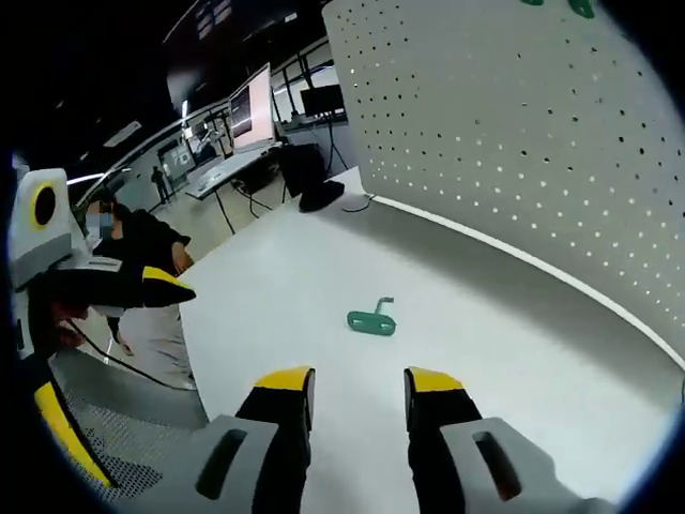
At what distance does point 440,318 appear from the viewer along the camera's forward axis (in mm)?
199

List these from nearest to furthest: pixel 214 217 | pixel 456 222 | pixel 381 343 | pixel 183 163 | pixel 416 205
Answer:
pixel 381 343 → pixel 456 222 → pixel 416 205 → pixel 214 217 → pixel 183 163

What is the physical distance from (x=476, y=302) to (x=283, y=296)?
21.8 centimetres

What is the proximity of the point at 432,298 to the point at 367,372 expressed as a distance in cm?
9.8

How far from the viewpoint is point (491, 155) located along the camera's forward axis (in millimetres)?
189

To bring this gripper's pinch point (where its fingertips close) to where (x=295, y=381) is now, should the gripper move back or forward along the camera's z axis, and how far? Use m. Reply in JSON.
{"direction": "back", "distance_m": 0.044}

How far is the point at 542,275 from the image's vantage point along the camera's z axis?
0.198m

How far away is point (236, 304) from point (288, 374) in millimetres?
221

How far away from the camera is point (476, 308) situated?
0.641 ft

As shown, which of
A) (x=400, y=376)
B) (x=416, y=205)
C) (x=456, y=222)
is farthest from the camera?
(x=416, y=205)

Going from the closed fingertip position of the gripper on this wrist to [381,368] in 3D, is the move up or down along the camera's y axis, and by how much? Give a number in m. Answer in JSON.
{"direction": "down", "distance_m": 0.033}

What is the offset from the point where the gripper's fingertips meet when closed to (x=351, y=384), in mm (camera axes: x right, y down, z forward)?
(-15, 46, 41)

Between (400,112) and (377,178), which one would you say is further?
(377,178)

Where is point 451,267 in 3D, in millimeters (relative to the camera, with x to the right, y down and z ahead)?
(109, 5, 243)

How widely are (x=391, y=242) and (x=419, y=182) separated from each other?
0.311 feet

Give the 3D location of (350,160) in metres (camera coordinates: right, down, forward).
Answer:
(-0.053, -1.000, 2.042)

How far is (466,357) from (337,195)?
1.212 feet

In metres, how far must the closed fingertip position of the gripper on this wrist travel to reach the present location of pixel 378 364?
0.060

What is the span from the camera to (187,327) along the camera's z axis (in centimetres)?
25.2

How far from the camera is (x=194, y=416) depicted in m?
0.150

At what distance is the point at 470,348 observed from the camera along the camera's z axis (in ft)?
0.551

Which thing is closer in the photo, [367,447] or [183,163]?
[367,447]

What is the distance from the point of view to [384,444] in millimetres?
125

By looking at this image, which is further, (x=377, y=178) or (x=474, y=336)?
(x=377, y=178)

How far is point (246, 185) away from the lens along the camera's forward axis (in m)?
3.236

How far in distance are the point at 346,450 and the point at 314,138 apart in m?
2.661

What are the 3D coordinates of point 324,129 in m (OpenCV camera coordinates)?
(-0.323, -1.391, 2.041)
